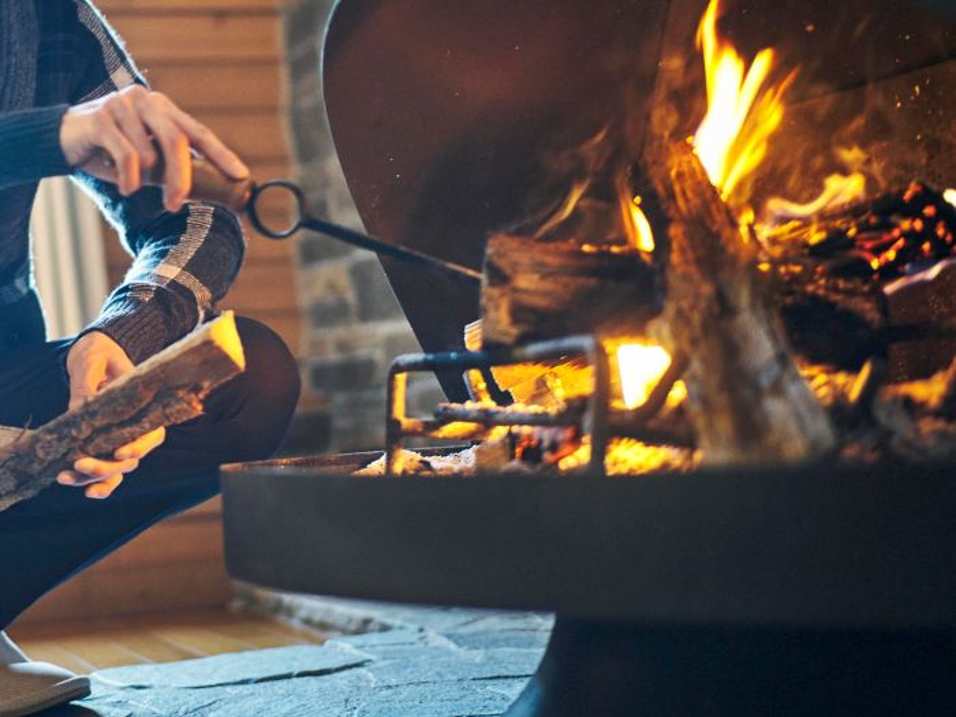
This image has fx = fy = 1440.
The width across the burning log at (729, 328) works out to 0.11 m.
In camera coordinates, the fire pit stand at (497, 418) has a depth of 1.39 m.
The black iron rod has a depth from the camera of 1.47 m.
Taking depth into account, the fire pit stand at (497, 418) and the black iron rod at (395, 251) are 0.21 m apart.
